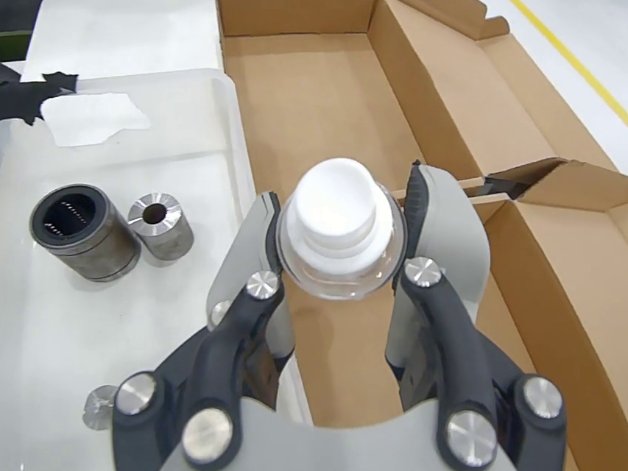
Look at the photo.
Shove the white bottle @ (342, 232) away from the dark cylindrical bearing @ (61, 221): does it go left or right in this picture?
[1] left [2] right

[2] right

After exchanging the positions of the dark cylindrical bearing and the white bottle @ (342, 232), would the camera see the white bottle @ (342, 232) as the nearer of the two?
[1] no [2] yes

[1] no

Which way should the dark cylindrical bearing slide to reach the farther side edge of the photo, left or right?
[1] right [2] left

[1] right

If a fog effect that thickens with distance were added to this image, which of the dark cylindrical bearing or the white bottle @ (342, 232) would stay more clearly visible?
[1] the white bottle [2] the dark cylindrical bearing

[1] the white bottle

